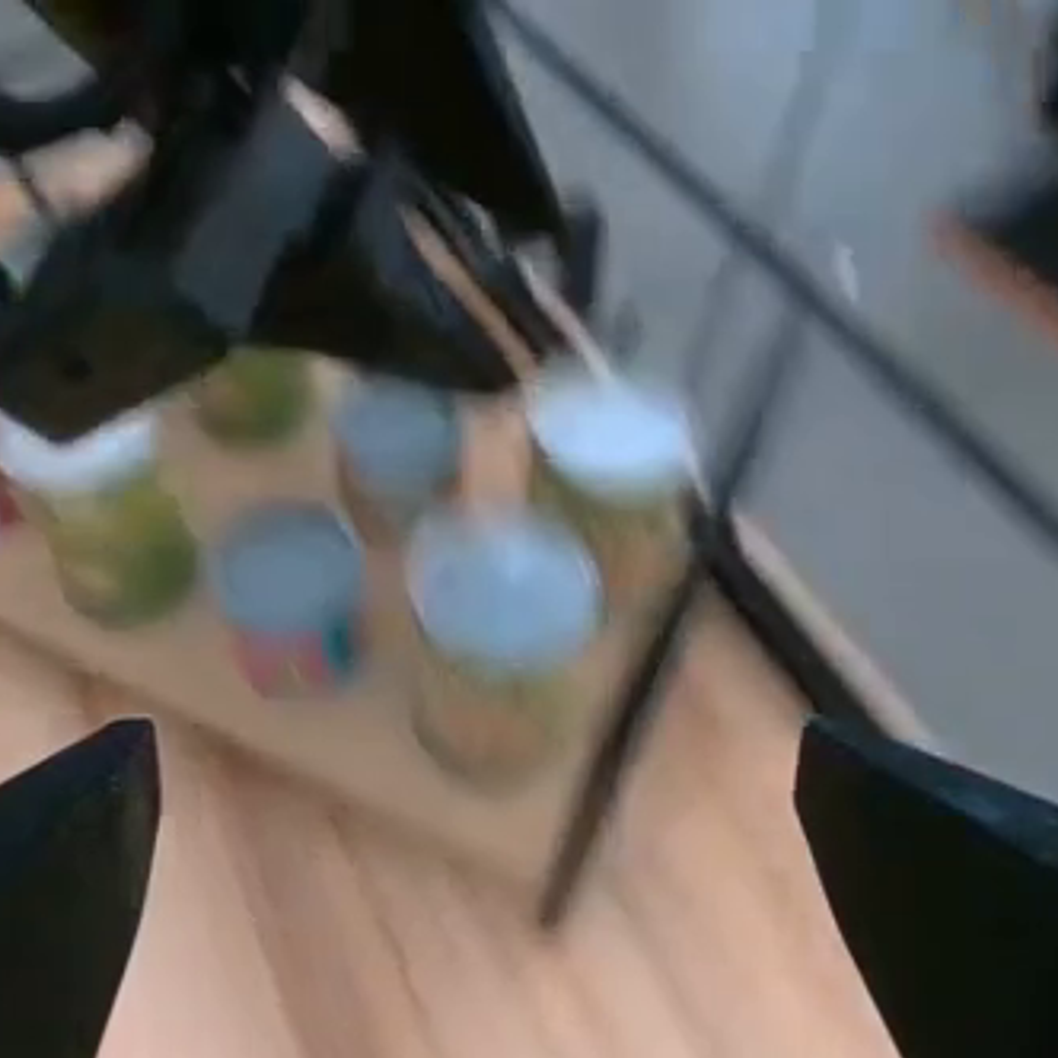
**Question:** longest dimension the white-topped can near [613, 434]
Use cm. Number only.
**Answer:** 10.1

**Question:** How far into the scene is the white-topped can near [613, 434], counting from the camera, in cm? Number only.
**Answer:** 41.0

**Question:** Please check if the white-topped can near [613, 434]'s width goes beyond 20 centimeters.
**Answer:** no

